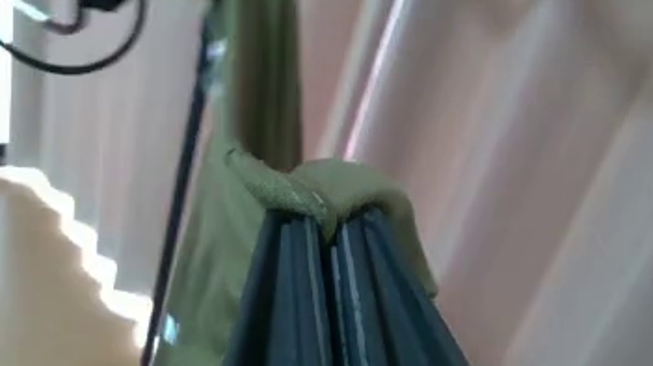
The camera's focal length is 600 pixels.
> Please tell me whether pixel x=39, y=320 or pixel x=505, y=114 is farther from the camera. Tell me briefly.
Pixel x=39, y=320, by depth.
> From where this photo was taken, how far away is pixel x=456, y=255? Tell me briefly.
It's roughly 29.6 in from the lens.
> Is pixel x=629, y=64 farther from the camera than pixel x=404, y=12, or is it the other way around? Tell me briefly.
That would be pixel x=404, y=12.
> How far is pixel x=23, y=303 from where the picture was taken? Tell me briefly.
It's about 52.3 in away.
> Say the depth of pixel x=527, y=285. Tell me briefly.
Close to 26.0 in.
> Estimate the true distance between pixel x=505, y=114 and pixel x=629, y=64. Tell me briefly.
About 5.7 in.
